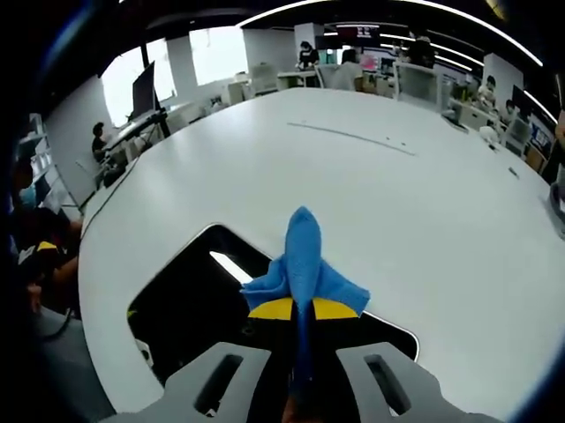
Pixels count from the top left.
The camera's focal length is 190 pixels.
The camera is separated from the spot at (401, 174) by 23.6 centimetres.
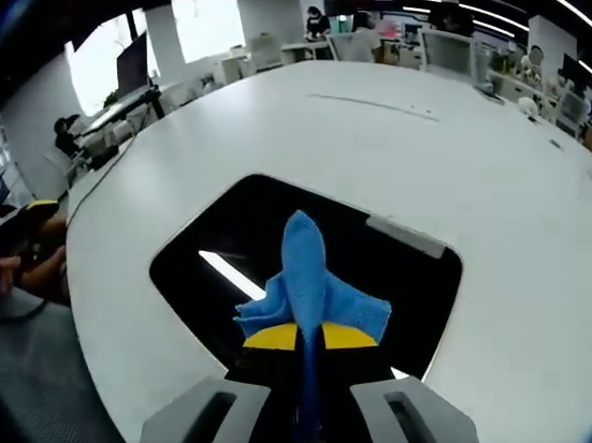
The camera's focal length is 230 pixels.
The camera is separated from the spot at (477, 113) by 35.8 centimetres.
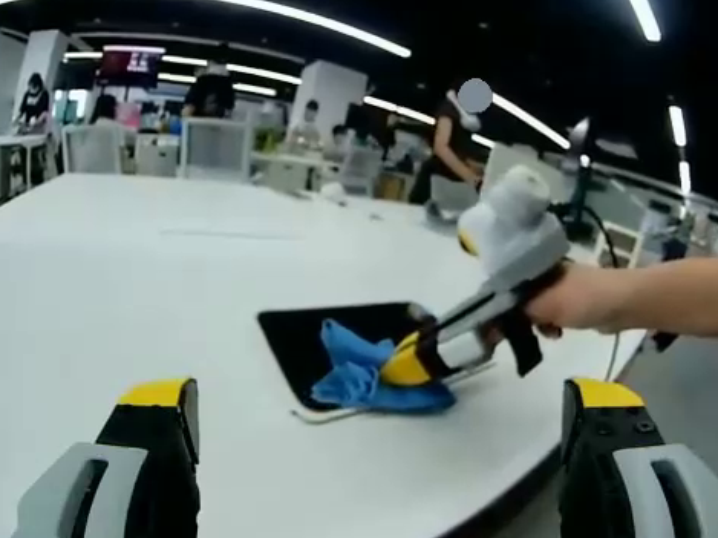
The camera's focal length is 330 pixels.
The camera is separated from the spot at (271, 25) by 395.5 centimetres.
